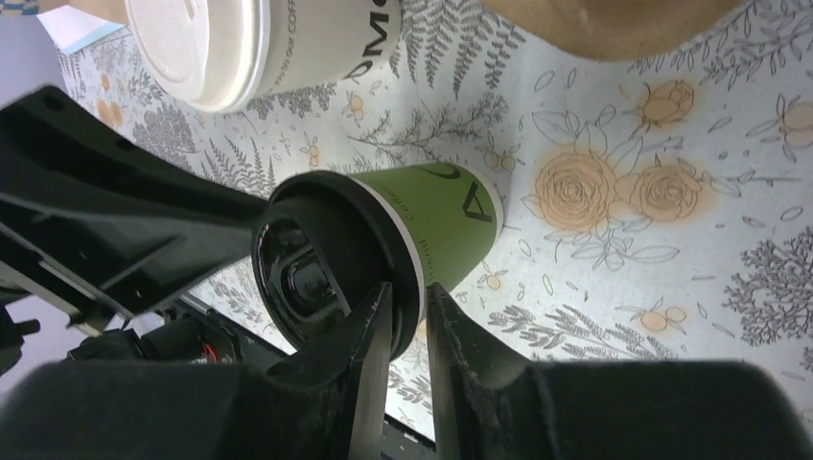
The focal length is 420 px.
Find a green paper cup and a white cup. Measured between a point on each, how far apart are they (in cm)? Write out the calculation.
Green paper cup: at (399, 225), depth ≈ 16.0 cm
White cup: at (229, 50), depth ≈ 16.0 cm
Gap across the image ≈ 9.5 cm
Depth gap = 16.0 − 16.0 = 0.0 cm
Distance = √(gap across the image² + depth gap²) = √(9.5² + 0.0²) = 9.5 cm
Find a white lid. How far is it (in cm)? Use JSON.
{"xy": [201, 37], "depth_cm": 15.7}
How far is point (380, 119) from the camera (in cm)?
27.4
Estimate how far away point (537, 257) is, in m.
0.24
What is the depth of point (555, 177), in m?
0.22
